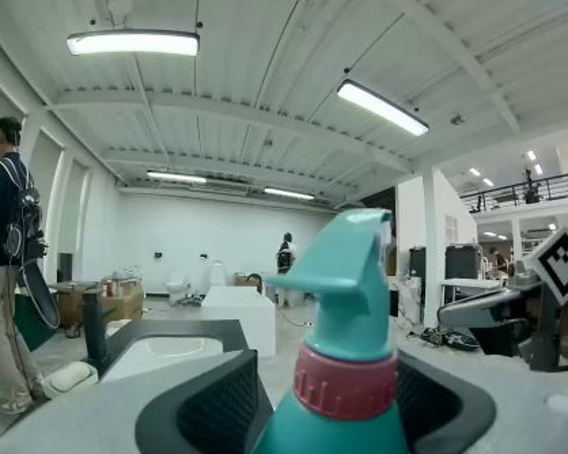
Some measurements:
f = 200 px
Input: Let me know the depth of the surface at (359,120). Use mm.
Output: 2531 mm
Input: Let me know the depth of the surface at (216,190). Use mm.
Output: 5076 mm
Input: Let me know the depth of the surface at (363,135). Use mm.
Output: 2861 mm
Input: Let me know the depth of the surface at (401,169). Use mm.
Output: 3216 mm
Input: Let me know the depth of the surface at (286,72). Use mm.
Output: 1937 mm
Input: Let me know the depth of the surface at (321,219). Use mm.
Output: 6103 mm
